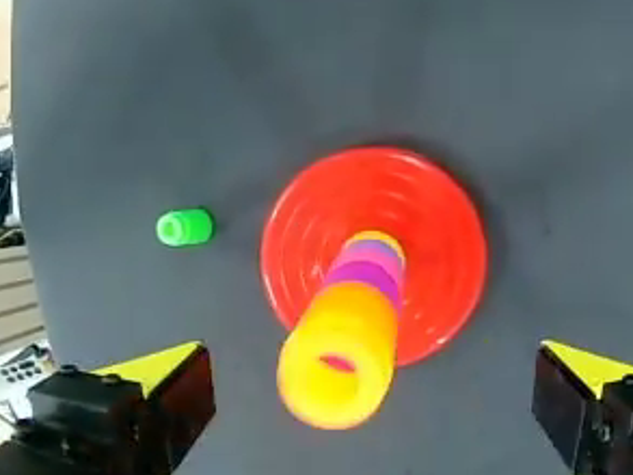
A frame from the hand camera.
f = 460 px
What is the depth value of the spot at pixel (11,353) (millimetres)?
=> 544 mm
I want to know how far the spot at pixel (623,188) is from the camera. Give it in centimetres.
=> 31.0 cm
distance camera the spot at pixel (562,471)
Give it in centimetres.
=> 33.9 cm
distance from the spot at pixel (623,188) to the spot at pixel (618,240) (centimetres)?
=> 4.4 cm
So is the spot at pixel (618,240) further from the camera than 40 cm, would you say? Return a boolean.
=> False
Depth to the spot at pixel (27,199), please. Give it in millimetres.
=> 419 mm
